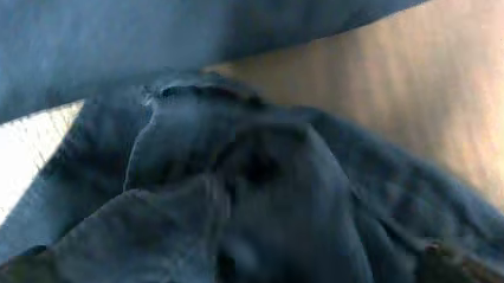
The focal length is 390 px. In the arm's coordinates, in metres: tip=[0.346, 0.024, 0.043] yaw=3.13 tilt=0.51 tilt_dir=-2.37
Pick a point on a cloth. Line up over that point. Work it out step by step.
Cloth: at (205, 182)
Spot straight below the gripper: (185, 207)
Error right in the picture ≈ 0.007 m
Error up in the picture ≈ 0.008 m
Picture right, in the arm's axes = (cos(yaw), sin(yaw)) = (cos(3.13), sin(3.13)) = (-1.000, 0.012)
Picture up, in the arm's axes = (-sin(yaw), cos(yaw)) = (-0.012, -1.000)
Move = error right · picture right + error up · picture up = 0.007 · (-1.000, 0.012) + 0.008 · (-0.012, -1.000) = (-0.007, -0.008) m
New position = tip + move = (0.346, 0.024) + (-0.007, -0.008) = (0.339, 0.016) m
Length of the move = √((-0.007)² + (-0.008)²) = 0.011 m
Lined up before the move (within 0.02 m)? 0.011 < 0.02, so yes
